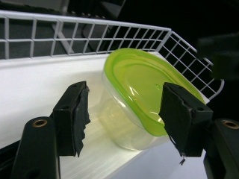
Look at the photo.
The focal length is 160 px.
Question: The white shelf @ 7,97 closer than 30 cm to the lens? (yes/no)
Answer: Yes.

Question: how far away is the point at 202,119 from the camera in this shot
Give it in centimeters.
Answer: 7.6

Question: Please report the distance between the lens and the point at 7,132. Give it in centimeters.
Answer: 12.9

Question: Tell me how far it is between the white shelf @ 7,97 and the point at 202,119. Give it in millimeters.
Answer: 157

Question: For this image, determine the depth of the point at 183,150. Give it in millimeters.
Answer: 83

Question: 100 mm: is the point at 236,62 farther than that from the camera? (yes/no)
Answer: Yes.

